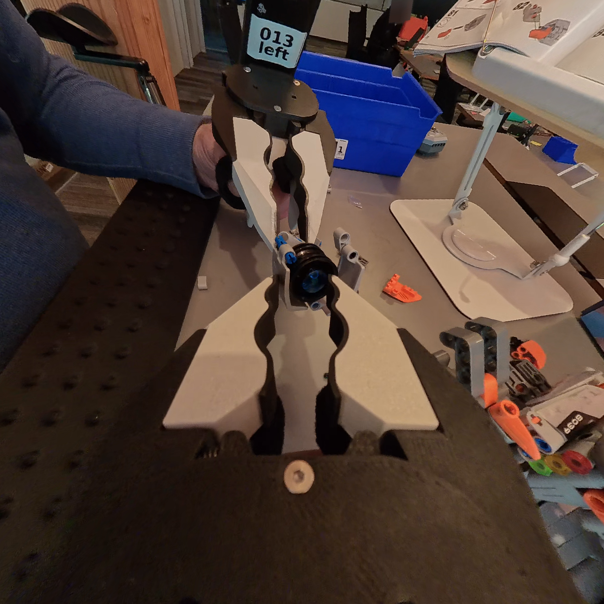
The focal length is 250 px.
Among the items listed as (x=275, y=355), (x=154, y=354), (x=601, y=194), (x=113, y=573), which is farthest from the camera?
(x=601, y=194)

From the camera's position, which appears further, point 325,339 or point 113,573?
point 325,339

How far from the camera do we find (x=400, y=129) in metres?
0.375

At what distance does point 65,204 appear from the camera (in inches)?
71.42

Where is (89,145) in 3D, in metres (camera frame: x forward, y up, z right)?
(0.270, 0.167, -0.226)

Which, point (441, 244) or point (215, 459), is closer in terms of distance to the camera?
point (215, 459)

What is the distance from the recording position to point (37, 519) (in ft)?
0.418

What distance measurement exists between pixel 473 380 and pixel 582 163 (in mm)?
2366

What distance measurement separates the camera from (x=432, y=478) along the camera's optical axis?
0.049m

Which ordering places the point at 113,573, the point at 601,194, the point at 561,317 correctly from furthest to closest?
the point at 601,194 > the point at 561,317 > the point at 113,573

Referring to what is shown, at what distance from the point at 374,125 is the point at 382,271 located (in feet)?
0.774

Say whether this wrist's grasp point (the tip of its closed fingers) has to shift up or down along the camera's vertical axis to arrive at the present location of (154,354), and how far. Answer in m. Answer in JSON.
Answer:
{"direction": "down", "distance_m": 0.054}

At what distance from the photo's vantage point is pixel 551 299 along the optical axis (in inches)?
12.10

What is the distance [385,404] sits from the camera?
2.66 inches

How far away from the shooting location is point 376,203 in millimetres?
387

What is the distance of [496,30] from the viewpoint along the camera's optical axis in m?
0.235

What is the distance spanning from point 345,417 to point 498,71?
0.335m

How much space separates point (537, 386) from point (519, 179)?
22.04 inches

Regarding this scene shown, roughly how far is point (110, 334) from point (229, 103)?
190 mm

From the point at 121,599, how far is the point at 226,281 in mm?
238

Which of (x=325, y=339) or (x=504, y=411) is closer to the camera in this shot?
(x=504, y=411)

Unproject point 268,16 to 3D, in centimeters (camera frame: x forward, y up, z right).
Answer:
(16.8, 18.9, -2.2)

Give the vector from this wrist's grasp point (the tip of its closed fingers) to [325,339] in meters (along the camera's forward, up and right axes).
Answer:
(0.085, -0.050, 0.021)

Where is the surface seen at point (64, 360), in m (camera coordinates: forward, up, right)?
(0.175, -0.040, -0.164)

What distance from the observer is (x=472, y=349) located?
0.107 meters

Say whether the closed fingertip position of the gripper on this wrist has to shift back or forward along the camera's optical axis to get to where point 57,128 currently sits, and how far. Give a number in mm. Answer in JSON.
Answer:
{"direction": "forward", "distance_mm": 110}

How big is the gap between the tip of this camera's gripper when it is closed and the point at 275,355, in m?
0.095
